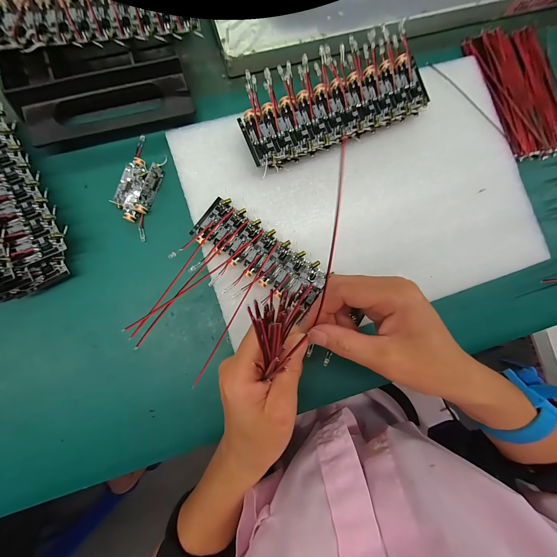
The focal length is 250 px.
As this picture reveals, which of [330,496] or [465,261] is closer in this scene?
[330,496]

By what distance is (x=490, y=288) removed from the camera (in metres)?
0.245

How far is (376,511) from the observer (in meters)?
0.170

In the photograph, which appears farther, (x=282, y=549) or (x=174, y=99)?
(x=174, y=99)

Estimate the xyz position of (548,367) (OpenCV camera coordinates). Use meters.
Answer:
(0.548, 0.181, 0.515)

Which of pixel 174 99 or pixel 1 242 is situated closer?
pixel 1 242

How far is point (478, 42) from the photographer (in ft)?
0.871

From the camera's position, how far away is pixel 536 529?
0.140 meters

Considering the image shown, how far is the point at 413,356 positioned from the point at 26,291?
28.5 centimetres

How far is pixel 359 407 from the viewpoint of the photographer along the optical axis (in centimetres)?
34.2

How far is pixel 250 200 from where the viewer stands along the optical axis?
0.226 meters

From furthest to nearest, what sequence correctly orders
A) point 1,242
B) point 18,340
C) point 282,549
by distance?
point 18,340, point 1,242, point 282,549

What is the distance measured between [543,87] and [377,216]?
241mm

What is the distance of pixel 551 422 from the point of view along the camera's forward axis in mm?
166

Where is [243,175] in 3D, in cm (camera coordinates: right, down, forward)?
(-3.1, -9.3, 22.9)

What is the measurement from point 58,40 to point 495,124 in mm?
394

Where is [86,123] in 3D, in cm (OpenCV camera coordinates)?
(-16.7, -13.4, 22.0)

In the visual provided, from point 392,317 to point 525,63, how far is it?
1.122 ft

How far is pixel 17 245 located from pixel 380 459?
0.322 metres

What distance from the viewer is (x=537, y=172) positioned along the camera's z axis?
0.270 m

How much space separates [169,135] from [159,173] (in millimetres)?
35

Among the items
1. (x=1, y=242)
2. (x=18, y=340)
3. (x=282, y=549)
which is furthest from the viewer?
(x=18, y=340)

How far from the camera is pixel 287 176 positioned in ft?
0.758
